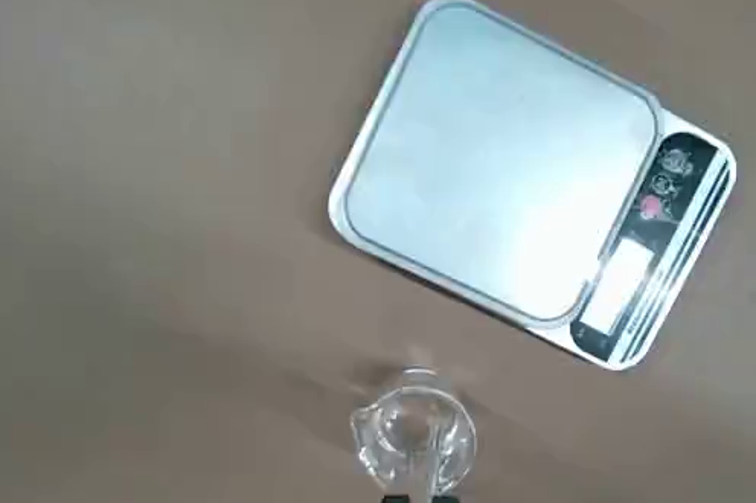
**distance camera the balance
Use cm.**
32.3

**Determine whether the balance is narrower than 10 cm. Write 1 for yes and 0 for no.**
0

